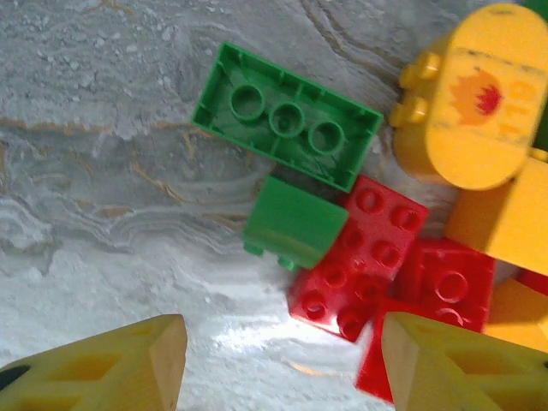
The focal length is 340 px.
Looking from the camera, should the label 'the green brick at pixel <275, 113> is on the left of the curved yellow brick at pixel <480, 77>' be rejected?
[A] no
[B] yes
A

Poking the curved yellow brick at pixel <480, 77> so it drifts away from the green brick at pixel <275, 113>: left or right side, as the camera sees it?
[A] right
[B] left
B

